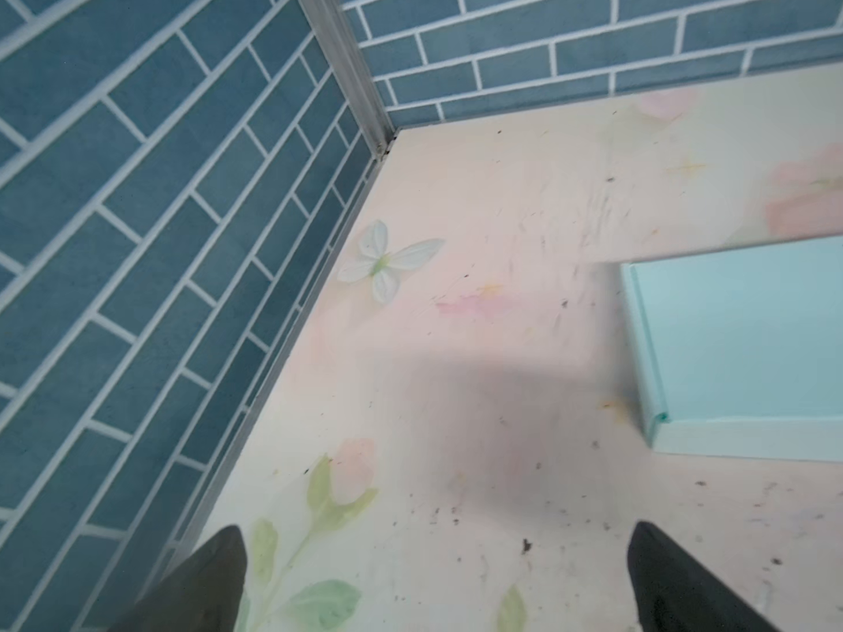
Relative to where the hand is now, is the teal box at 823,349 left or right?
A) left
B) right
B

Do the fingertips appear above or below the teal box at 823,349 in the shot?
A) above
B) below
B

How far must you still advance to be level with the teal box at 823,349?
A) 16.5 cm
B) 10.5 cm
B

